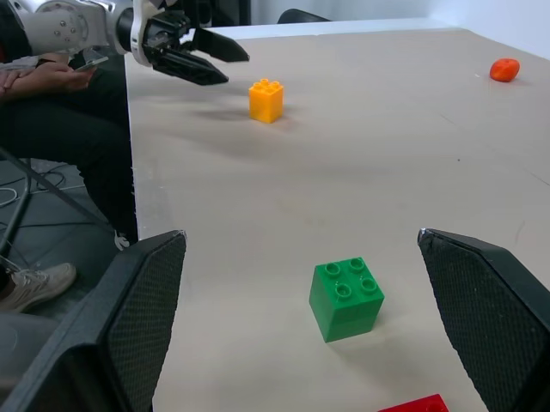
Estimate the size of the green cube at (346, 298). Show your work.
Physical size ≈ 4.4 cm
Edge pixels: (337, 262), (355, 335)
Size in pixels = √((355 - 337)² + (335 - 262)²) = 75 px
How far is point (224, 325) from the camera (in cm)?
20.6
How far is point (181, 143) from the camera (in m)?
0.370
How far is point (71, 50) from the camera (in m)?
0.380
